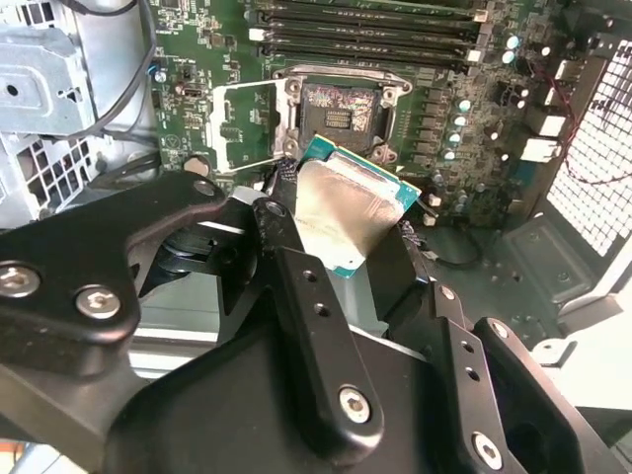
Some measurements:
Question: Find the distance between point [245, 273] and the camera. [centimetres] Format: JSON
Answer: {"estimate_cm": 10.8}

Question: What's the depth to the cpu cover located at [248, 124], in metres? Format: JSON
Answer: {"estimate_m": 0.308}

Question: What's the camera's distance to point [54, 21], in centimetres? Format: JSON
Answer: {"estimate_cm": 27.1}

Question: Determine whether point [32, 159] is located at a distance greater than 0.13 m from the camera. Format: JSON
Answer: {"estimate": true}

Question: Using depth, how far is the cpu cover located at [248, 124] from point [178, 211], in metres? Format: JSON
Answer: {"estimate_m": 0.233}

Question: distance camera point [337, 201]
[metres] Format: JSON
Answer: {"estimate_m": 0.144}

